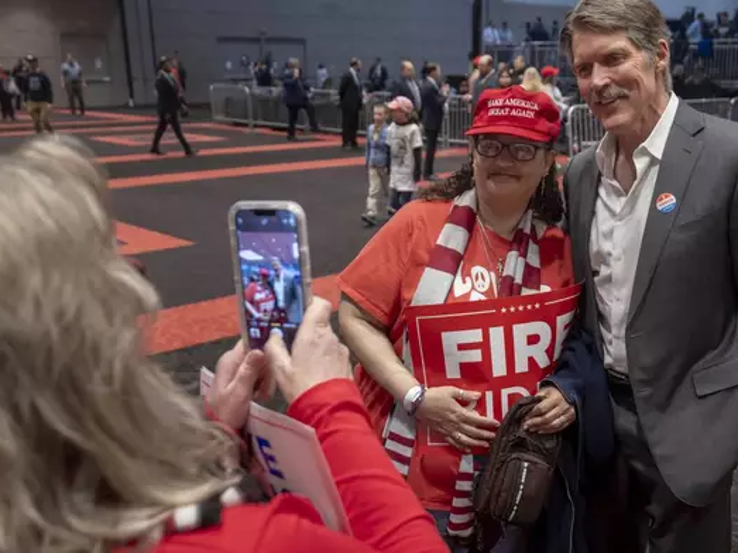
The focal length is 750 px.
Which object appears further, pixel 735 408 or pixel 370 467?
pixel 735 408

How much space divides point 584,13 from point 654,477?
3.74 feet

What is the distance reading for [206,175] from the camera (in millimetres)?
11790

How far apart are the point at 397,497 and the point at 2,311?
61 cm

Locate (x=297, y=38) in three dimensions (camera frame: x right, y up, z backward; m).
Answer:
(-2.73, 9.03, -28.59)

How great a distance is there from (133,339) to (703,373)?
141cm

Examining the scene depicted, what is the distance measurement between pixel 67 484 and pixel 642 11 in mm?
1581

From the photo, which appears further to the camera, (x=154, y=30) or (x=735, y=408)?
(x=154, y=30)

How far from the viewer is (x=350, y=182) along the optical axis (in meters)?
11.3

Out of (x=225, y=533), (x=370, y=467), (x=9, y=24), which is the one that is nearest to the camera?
(x=225, y=533)

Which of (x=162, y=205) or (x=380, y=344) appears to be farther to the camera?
(x=162, y=205)

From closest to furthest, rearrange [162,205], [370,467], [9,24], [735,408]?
[370,467] < [735,408] < [162,205] < [9,24]

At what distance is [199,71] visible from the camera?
27552 millimetres

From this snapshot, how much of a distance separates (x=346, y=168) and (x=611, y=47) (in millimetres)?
11071

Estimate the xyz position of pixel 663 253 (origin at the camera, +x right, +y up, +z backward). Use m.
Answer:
(0.67, 0.05, -1.69)

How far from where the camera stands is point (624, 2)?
171 centimetres

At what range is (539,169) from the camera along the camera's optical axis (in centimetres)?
189

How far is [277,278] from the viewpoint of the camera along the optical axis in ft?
4.34

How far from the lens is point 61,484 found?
763 millimetres

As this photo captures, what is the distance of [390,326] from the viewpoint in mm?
1953

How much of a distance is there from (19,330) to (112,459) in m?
0.16

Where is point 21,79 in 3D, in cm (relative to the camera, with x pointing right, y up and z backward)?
(-972, 552, -2134)

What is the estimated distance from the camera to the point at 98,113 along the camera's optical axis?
2425cm
